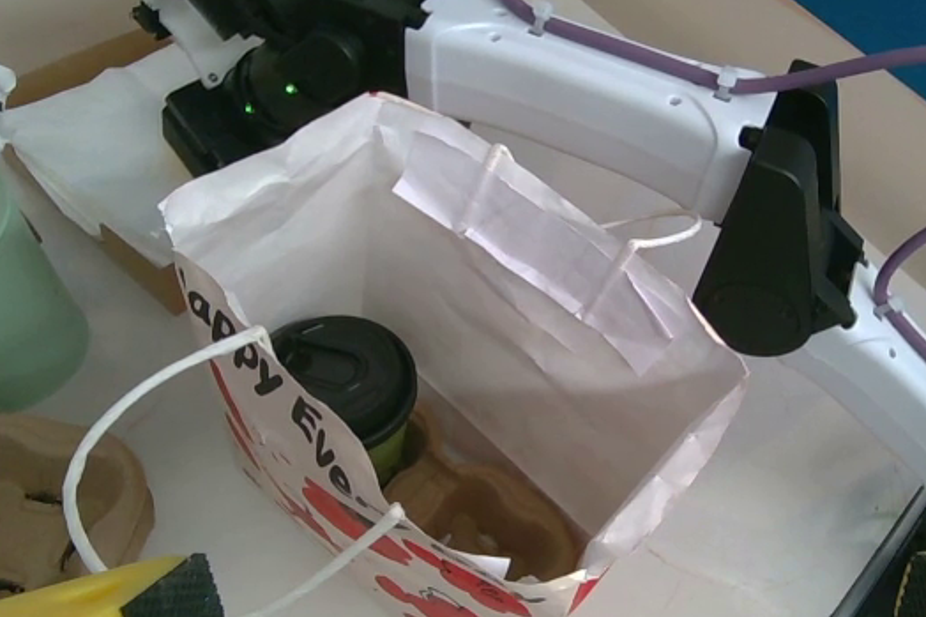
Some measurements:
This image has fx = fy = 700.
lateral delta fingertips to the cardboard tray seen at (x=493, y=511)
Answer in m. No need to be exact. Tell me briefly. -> Approximately 0.04 m to the left.
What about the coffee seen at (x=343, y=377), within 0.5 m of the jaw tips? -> Yep.
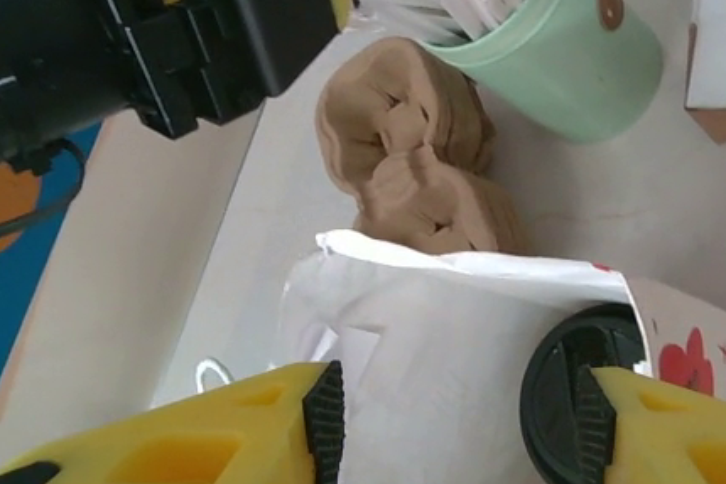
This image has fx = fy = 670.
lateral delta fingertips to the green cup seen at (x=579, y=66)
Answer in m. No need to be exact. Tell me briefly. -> Approximately 0.07 m to the right.
